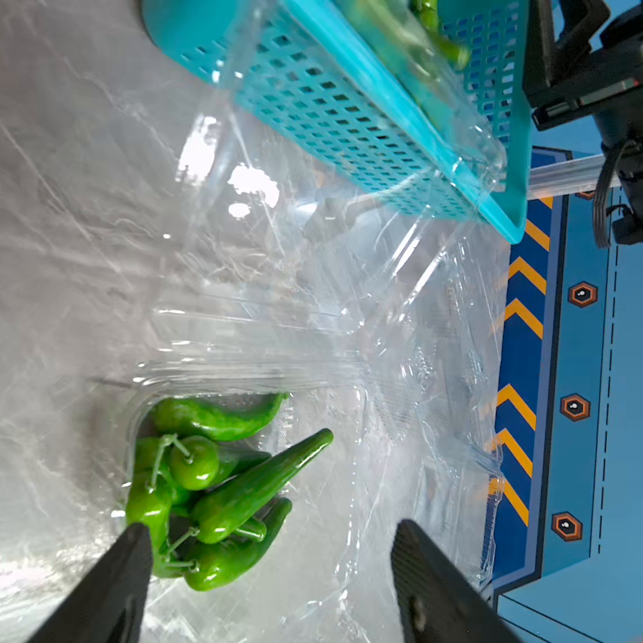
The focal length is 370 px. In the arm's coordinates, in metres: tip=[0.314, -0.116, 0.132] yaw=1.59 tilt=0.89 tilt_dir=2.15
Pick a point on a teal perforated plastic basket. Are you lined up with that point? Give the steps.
Teal perforated plastic basket: at (322, 89)
Spot straight below the gripper: (95, 437)
Error right in the picture ≈ 0.080 m
Error up in the picture ≈ 0.153 m
Picture right, in the arm's axes = (cos(yaw), sin(yaw)) = (cos(1.59), sin(1.59)) = (-0.019, 1.000)
Picture up, in the arm's axes = (-sin(yaw), cos(yaw)) = (-1.000, -0.019)
Move = error right · picture right + error up · picture up = 0.080 · (-0.019, 1.000) + 0.153 · (-1.000, -0.019) = (-0.155, 0.077) m
Target = tip + move = (0.314, -0.116) + (-0.155, 0.077) = (0.159, -0.039) m
Length of the move = √((-0.155)² + 0.077²) = 0.173 m
Lined up (within 0.02 m)? 0.173 ≥ 0.02, so no
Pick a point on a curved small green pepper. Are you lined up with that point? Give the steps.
Curved small green pepper: at (222, 561)
Spot straight below the gripper: (95, 437)
Error right in the picture ≈ 0.046 m
Error up in the picture ≈ -0.062 m
Picture right, in the arm's axes = (cos(yaw), sin(yaw)) = (cos(1.59), sin(1.59)) = (-0.019, 1.000)
Picture up, in the arm's axes = (-sin(yaw), cos(yaw)) = (-1.000, -0.019)
Move = error right · picture right + error up · picture up = 0.046 · (-0.019, 1.000) + (-0.062) · (-1.000, -0.019) = (0.061, 0.047) m
Target = tip + move = (0.314, -0.116) + (0.061, 0.047) = (0.375, -0.069) m
Length of the move = √(0.061² + 0.047²) = 0.077 m
Lined up (within 0.02 m)? 0.077 ≥ 0.02, so no
